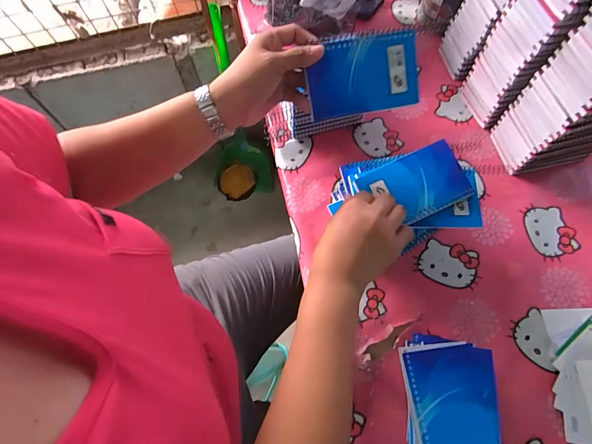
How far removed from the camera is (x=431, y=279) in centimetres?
48.7

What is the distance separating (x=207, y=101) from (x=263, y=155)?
969 mm

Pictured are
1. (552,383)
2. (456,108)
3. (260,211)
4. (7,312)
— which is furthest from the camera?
(260,211)

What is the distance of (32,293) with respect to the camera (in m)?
0.187

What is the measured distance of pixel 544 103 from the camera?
45.8 cm

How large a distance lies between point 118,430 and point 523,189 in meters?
0.605

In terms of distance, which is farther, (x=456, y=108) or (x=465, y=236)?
(x=456, y=108)

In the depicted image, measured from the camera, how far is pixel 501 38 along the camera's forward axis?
494 mm

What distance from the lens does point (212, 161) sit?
1.354 metres

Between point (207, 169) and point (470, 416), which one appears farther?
point (207, 169)

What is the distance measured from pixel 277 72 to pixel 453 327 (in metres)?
0.403

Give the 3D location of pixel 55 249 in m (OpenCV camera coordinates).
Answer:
(-0.157, 0.018, 0.215)

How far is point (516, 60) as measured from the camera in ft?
1.552

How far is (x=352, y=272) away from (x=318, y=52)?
0.767 ft

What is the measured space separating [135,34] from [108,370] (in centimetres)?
100.8

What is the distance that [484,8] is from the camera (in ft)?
1.728

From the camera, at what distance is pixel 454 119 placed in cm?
58.8

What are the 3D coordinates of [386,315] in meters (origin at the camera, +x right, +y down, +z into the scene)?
(0.129, 0.132, 0.467)

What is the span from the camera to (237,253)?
23.19 inches

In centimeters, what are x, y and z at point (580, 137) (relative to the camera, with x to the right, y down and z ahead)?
(39.7, -11.9, 46.1)

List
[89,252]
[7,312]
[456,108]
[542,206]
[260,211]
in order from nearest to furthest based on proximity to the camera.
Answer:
[7,312] < [89,252] < [542,206] < [456,108] < [260,211]

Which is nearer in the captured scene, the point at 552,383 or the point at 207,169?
the point at 552,383

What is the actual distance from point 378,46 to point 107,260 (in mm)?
347
